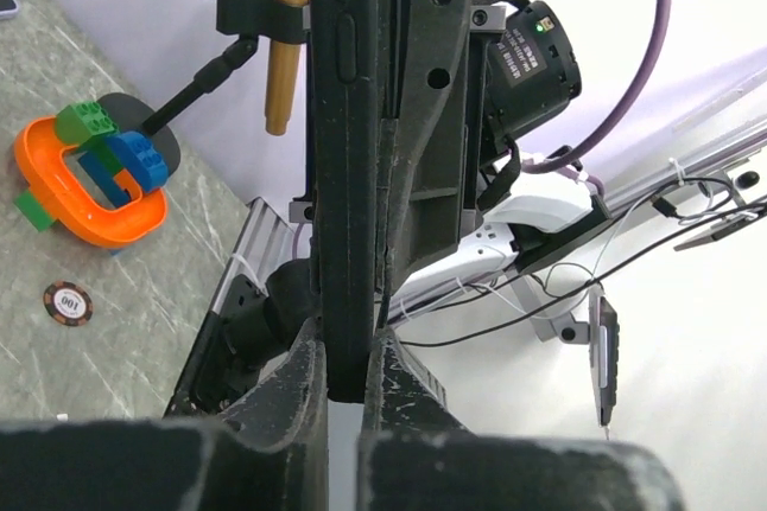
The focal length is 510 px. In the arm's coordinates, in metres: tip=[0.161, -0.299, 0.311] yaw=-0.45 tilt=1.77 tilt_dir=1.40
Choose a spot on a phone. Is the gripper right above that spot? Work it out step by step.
Phone: pixel (350, 163)
Spot straight below the gripper: below the picture
Error right in the picture ≈ -0.046 m
Error up in the picture ≈ -0.018 m, ignoring height (the point only appears above the landing spot because of the viewpoint)
Picture right, in the arm's axes = (cos(yaw), sin(yaw)) = (cos(-0.45), sin(-0.45)) = (0.900, -0.435)
Picture up, in the arm's axes = (-sin(yaw), cos(yaw)) = (0.435, 0.900)
Move = error right × picture right + error up × picture up = -0.046 × (0.900, -0.435) + (-0.018) × (0.435, 0.900) = (-0.049, 0.004) m
Goal = tip + move = (0.161, -0.299) + (-0.049, 0.004) = (0.112, -0.295) m
Distance to move = √((-0.049)² + 0.004²) = 0.049 m
Lined up (within 0.02 m)? 0.049 ≥ 0.02, so no
